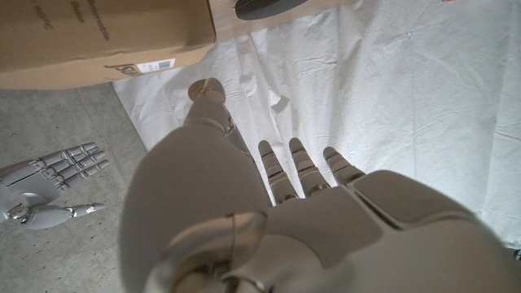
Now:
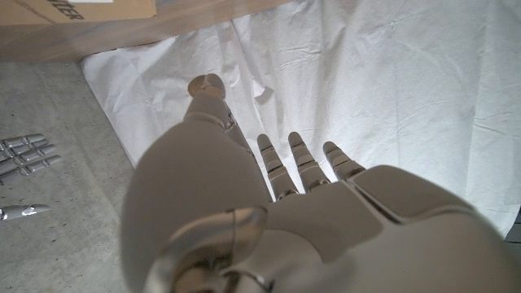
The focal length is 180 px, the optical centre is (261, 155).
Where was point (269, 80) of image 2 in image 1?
[285, 89]
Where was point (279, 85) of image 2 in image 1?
[295, 95]
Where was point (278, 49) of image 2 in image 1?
[294, 60]
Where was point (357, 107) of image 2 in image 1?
[373, 115]
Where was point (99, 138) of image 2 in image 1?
[127, 144]
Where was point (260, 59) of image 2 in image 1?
[276, 69]
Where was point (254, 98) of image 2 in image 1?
[270, 107]
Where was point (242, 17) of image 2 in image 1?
[259, 31]
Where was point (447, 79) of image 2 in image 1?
[466, 88]
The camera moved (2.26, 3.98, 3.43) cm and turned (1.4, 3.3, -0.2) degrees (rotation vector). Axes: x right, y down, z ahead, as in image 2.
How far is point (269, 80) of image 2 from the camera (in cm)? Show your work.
Same point in image 1: (285, 89)
Lens distortion: small, but non-square pixels can throw off triangulation
Estimated depth ≈ 65.6 cm
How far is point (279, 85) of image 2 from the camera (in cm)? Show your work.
Same point in image 1: (295, 95)
Lens distortion: small, but non-square pixels can throw off triangulation
Estimated depth ≈ 65.7 cm
